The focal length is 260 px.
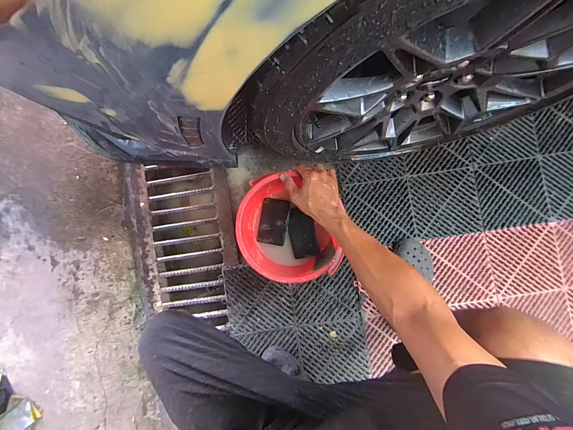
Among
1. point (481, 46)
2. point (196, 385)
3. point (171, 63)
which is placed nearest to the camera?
point (171, 63)

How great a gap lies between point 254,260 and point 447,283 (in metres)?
0.604

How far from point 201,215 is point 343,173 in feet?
1.677

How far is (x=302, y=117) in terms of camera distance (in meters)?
0.428

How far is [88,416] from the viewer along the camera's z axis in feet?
2.674

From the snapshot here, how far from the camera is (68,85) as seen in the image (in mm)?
268

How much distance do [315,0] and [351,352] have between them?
0.852 m

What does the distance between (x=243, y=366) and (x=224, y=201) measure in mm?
483

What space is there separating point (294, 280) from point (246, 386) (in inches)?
8.51

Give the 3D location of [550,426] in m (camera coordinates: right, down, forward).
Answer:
(0.220, 0.176, 0.215)

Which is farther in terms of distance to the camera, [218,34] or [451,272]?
[451,272]

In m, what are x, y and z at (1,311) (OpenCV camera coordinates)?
(-0.922, 0.313, 0.836)

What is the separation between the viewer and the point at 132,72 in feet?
0.801

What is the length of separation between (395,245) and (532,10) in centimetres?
59.9

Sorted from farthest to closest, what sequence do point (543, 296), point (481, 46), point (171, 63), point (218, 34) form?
point (543, 296) > point (481, 46) > point (171, 63) > point (218, 34)

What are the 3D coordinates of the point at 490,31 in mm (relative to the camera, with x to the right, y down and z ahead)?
(238, -215, 302)

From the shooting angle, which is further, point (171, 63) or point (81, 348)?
point (81, 348)

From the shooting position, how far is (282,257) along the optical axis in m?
0.683

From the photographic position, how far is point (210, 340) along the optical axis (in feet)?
1.792

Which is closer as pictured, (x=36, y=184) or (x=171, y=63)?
(x=171, y=63)

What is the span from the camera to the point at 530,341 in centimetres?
29.0

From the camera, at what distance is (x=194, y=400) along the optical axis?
1.610 feet

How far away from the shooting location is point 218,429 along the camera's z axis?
482 mm
